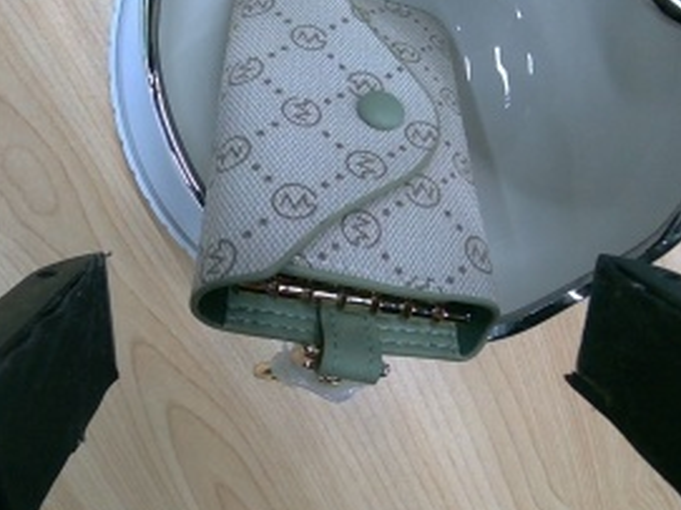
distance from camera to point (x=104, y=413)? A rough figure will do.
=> Around 0.19 m.
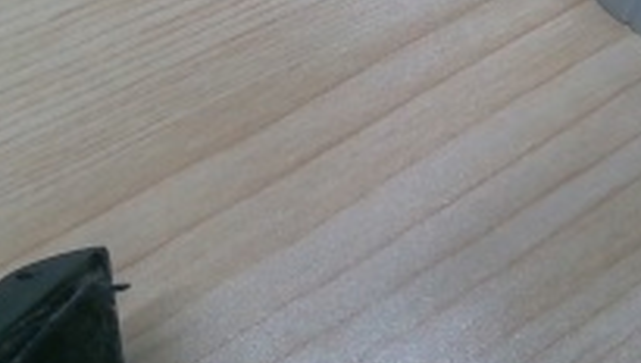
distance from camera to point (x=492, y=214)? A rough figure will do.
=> Around 0.11 m.
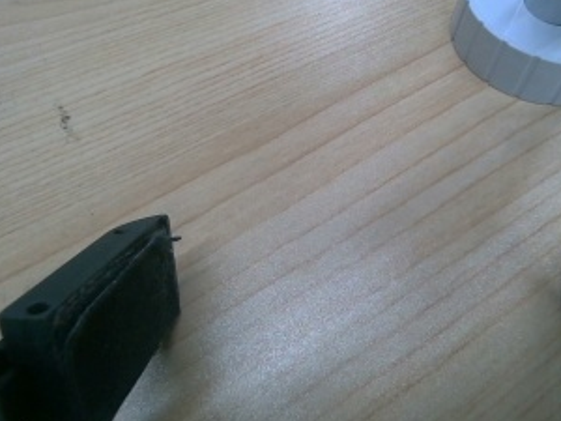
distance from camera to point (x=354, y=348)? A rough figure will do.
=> Around 0.09 m.
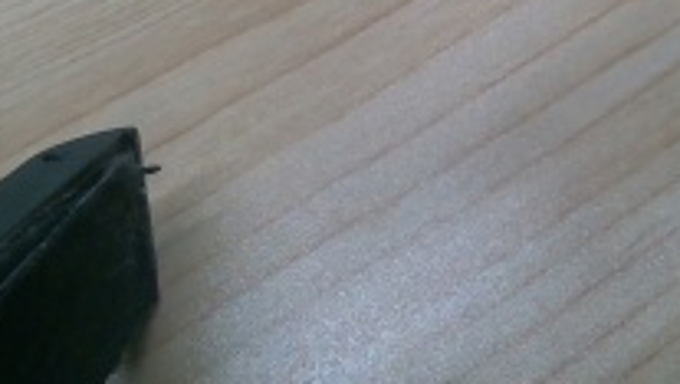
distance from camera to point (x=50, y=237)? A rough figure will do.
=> Around 0.07 m.
